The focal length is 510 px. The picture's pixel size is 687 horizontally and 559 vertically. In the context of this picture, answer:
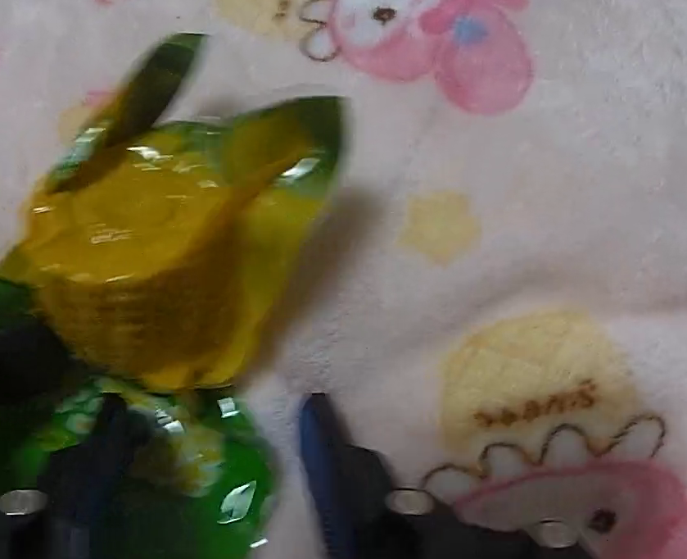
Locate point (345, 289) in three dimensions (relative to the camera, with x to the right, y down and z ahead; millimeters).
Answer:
(1, 2, 109)

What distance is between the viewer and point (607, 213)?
0.346ft

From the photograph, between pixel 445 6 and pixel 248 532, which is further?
pixel 445 6

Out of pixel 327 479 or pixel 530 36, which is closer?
pixel 327 479

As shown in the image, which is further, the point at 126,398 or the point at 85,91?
the point at 85,91

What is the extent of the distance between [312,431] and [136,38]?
0.132m

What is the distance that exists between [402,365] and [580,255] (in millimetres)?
47

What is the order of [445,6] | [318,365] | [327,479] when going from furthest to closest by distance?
[445,6] → [318,365] → [327,479]

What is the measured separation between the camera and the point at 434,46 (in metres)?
0.122

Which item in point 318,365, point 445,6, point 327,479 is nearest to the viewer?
point 327,479

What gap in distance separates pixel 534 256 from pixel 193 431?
82mm

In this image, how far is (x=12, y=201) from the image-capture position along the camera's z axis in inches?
5.02

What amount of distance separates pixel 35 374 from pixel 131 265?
0.039 m

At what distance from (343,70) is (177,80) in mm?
44

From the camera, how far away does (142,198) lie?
0.300 feet

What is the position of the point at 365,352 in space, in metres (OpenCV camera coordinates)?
(0.005, 0.015, 0.105)

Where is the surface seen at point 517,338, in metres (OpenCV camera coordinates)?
(0.037, 0.012, 0.102)

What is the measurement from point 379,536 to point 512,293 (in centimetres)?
5.7

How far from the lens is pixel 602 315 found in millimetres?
101

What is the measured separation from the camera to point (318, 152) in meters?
0.097

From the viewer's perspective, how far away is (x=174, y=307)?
90 millimetres

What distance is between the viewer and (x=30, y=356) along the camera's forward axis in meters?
0.094

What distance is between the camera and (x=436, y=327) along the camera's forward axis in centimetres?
10.5
